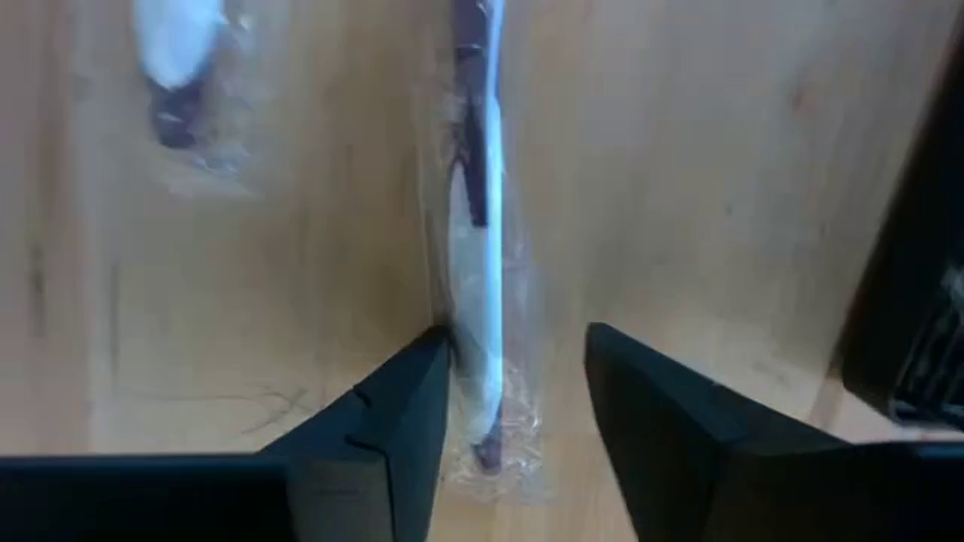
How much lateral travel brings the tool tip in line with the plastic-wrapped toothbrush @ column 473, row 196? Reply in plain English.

From here, 1.2 cm to the left.

